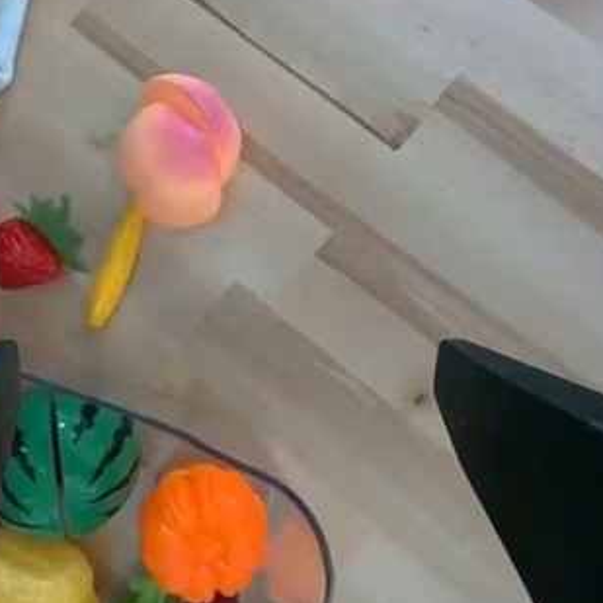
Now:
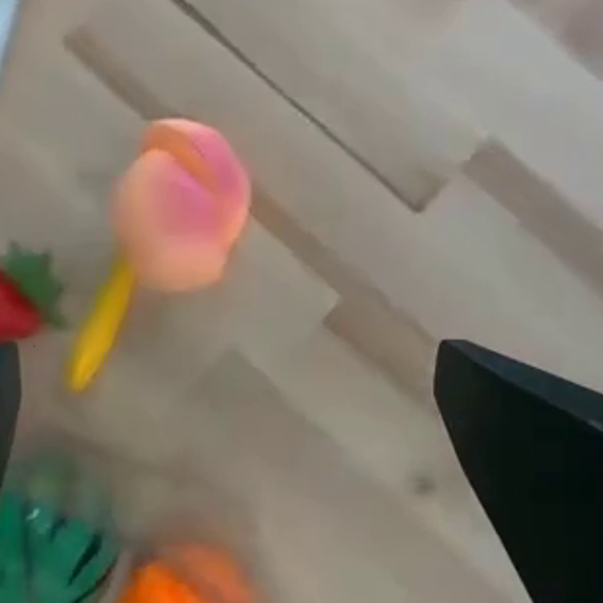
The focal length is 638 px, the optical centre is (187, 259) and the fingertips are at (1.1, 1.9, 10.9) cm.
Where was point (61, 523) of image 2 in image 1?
[85, 429]
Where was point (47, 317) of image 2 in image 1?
[67, 262]
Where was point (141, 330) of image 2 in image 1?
[152, 270]
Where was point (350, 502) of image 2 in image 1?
[351, 418]
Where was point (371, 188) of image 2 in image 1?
[352, 131]
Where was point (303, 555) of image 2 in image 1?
[310, 469]
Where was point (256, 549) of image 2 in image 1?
[265, 466]
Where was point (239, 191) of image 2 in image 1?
[230, 133]
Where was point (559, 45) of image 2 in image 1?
out of view
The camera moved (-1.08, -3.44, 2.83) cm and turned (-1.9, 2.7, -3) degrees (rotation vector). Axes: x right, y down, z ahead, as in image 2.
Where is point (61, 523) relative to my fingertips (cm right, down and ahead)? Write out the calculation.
Same point in image 1: (85, 429)
Lens distortion: small
Without the rotation = (85, 429) rotated by (1.9, -2.7, 3) degrees = (47, 402)
Disparity in y = 402 - 523 = -121 px
Pixels from centre = 402 - 259 = 143 px
Depth = (focal length * move down - pixels from centre * move ahead) / disparity = (638 * (-3.44) - 143 * 2.83) / (-121) = (-2194.72 - 404.69) / (-121) = -2599.41 / (-121) = 21.5 cm
Right of the camera = (x - centre x) * depth / focal length = (61 - 187) * 21.5 / 638 = -4.2 cm
Down from the camera = (y - centre y) * depth / focal length = (523 - 259) * 21.5 / 638 = 8.9 cm
Offset = (right, down, depth) - fingertips = (-4.2, 8.9, 21.5) - (1.1, 1.9, 10.9) = (-5.3, 7.0, 10.6) cm
Between the fingers? no
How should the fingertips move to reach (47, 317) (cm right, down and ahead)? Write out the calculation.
Same point in image 1: (67, 262)
Lens distortion: small
Without the rotation = (67, 262) rotated by (1.9, -2.7, 3) degrees = (36, 234)
Disparity in y = 234 - 317 = -83 px
Pixels from centre = 234 - 259 = -25 px
Depth = (focal length * move down - pixels from centre * move ahead) / disparity = (638 * (-3.44) - (-25) * 2.83) / (-83) = (-2194.72 - (-70.75)) / (-83) = -2123.97 / (-83) = 25.6 cm
Right of the camera = (x - centre x) * depth / focal length = (47 - 187) * 25.6 / 638 = -5.6 cm
Down from the camera = (y - centre y) * depth / focal length = (317 - 259) * 25.6 / 638 = 2.3 cm
Offset = (right, down, depth) - fingertips = (-5.6, 2.3, 25.6) - (1.1, 1.9, 10.9) = (-6.7, 0.4, 14.7) cm
Between the fingers? no
